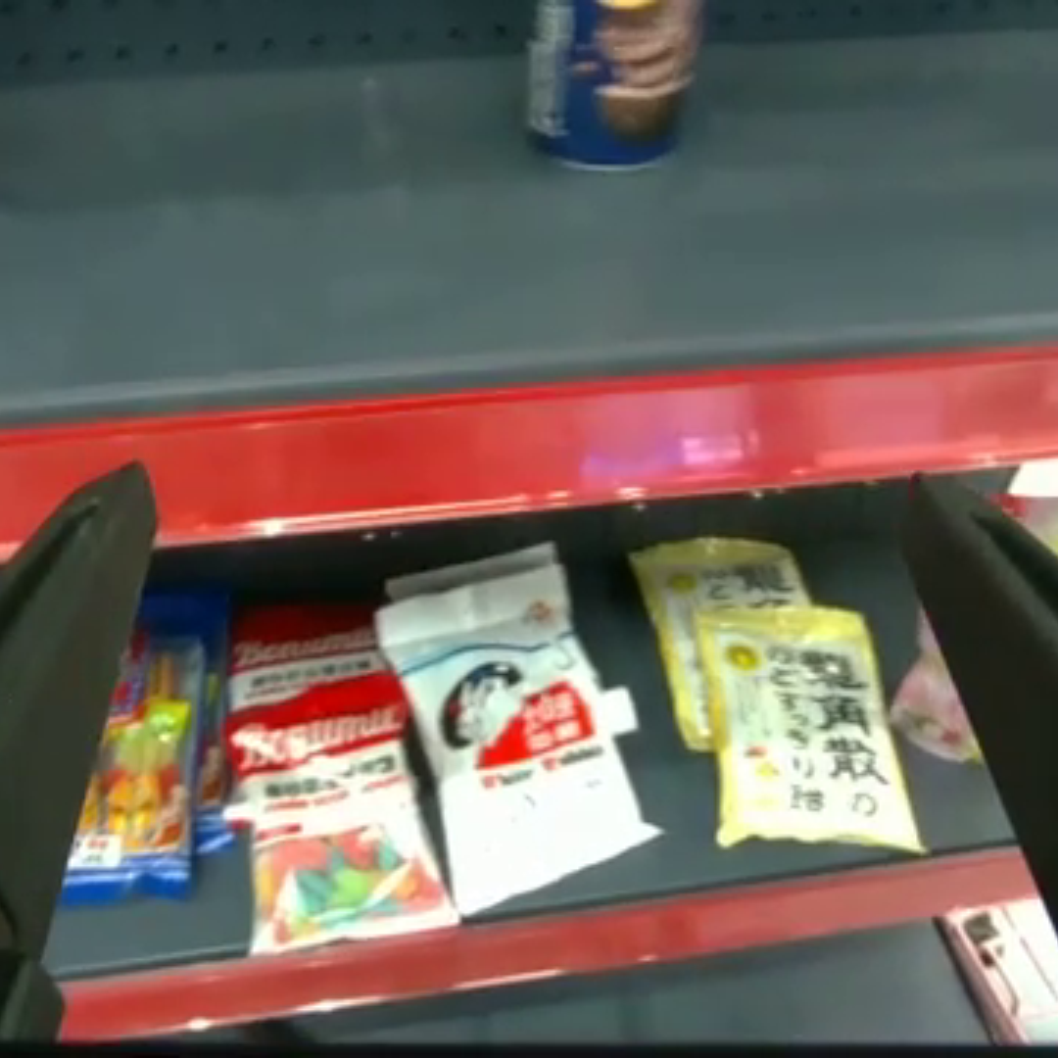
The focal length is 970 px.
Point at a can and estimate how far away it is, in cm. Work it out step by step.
Position in the image: (615, 45)
Opposite edges: (530, 83), (689, 83)
Size in the image = 689 − 530 = 159 px
Physical size ≈ 6.6 cm
Distance = focal length × physical size ÷ size in the image = 970 × 6.6 ÷ 159 = 40.3 cm
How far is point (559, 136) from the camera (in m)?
0.412
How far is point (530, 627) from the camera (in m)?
0.697
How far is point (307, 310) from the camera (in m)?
0.335
